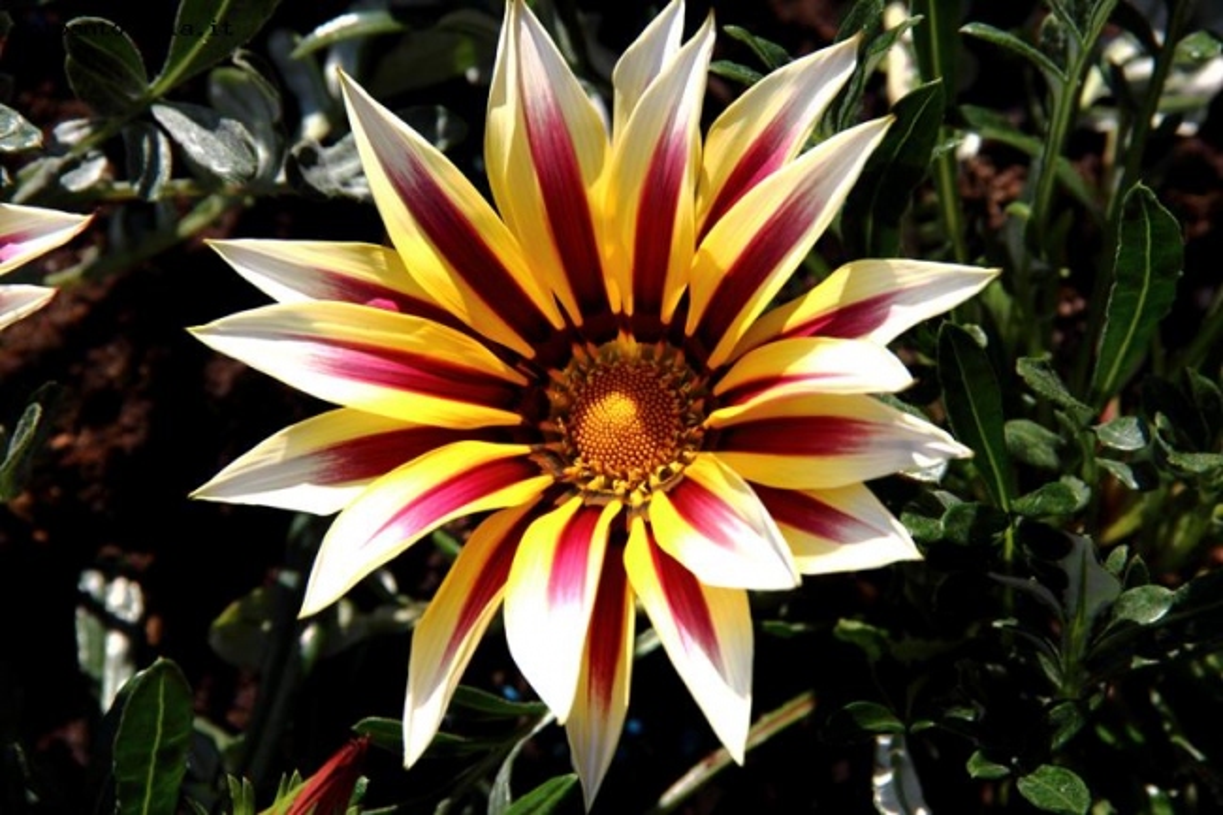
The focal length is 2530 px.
> Determine the physical width of the red and white striped petal at pixel (x=373, y=362). I need it in cm.
1.1
> Determine the physical width of the flower center disc. I need it in cm.
1.9
> How long is it, the red and white striped petal at pixel (x=373, y=362), in cm?
3.6
